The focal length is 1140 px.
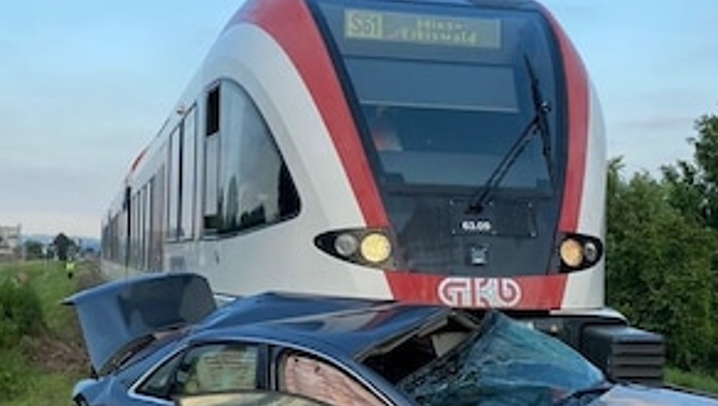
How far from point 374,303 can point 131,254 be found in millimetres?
13108

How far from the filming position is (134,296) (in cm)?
848

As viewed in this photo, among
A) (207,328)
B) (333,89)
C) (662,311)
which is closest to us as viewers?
(207,328)

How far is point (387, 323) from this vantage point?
608 centimetres

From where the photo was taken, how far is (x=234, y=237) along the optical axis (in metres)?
9.20

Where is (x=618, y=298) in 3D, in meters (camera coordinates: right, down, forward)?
(8.71, 3.22, 38.01)

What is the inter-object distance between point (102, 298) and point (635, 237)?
3120 centimetres

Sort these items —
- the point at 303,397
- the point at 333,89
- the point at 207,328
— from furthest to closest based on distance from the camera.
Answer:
1. the point at 333,89
2. the point at 207,328
3. the point at 303,397

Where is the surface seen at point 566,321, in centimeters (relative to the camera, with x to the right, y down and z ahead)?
(149, 85, 813)

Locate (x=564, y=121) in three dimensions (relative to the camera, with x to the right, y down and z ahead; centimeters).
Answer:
(156, -61, 867)

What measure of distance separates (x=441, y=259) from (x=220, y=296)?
2.29m

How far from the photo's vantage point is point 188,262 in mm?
10951

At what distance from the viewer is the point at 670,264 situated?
3633 cm

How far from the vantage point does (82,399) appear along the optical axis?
7.19 meters

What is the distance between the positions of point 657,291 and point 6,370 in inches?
994

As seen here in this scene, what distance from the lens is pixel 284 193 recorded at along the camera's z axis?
8.35 meters

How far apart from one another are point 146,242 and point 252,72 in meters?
7.45

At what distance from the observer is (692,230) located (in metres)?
38.1

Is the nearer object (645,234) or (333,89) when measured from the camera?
(333,89)

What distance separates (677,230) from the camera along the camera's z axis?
37.3 meters

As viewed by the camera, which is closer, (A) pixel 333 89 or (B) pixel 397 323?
(B) pixel 397 323

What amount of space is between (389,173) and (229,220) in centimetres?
182

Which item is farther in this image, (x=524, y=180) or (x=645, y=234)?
(x=645, y=234)
